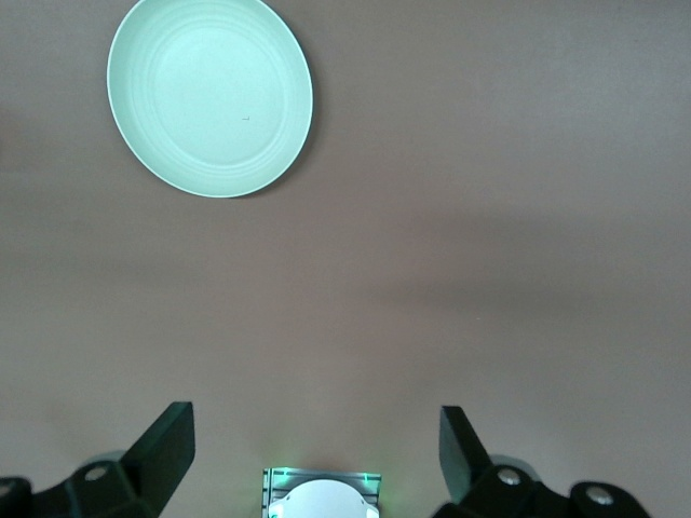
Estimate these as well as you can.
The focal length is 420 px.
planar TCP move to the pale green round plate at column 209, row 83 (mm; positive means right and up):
[-145, 226]
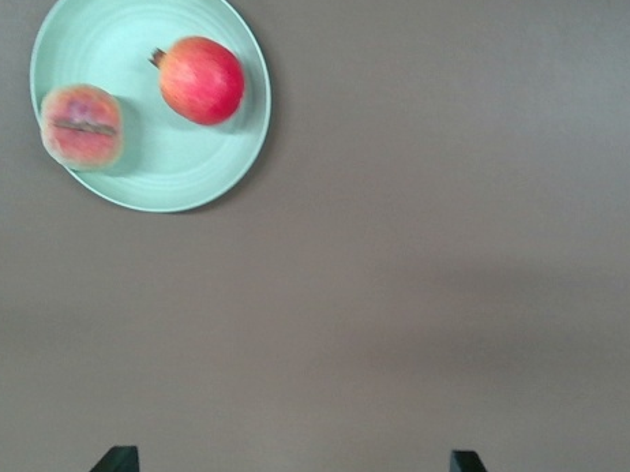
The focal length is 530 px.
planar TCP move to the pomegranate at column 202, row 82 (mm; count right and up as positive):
[-102, 186]
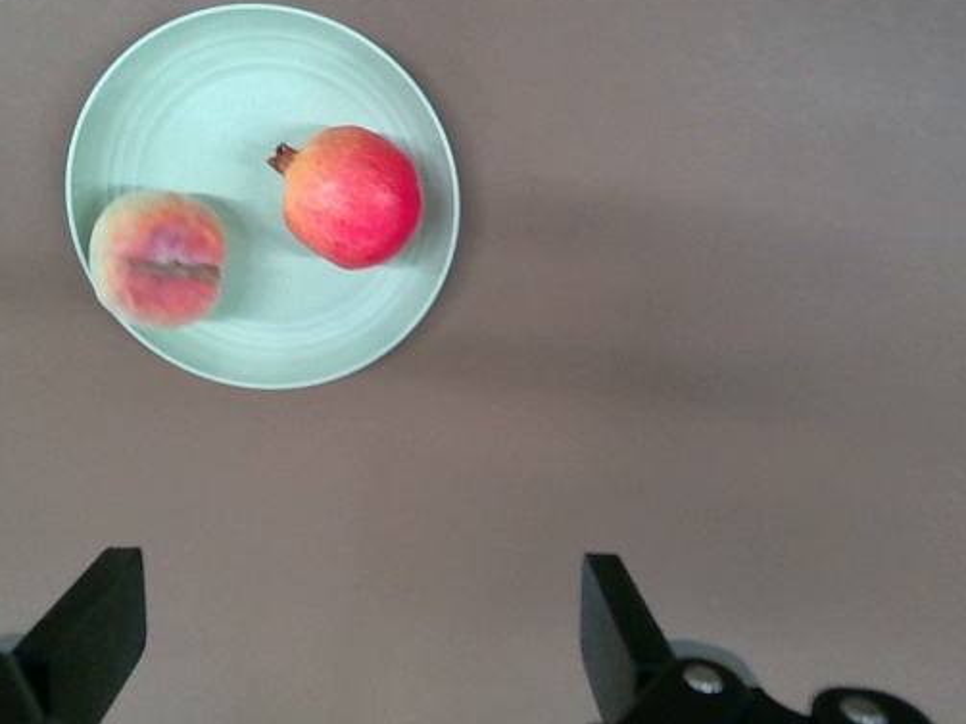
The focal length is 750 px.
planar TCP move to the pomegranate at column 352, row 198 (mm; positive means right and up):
[-22, 84]
